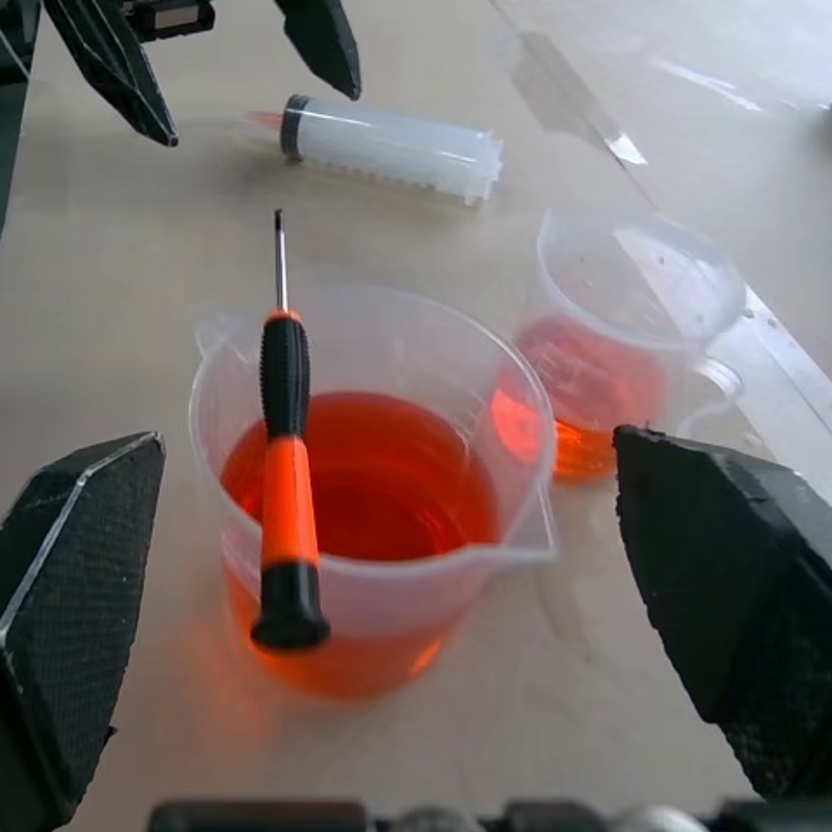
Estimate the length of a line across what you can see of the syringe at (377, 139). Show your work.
True span ≈ 3.7 cm
Edges: (369, 178), (384, 112)
Span in pixels = sqrt((384 - 369)^2 + (178 - 112)^2) = 68 px
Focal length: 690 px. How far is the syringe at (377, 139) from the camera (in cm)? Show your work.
Depth = focal length * true span / span in pixels = 690 * 3.7 / 68 = 37.5 cm
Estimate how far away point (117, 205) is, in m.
0.40
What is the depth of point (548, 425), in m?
0.19
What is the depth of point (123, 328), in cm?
33.4
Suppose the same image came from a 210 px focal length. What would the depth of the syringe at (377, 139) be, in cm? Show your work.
Depth = focal length * true span / span in pixels = 210 * 3.7 / 68 = 11.4 cm
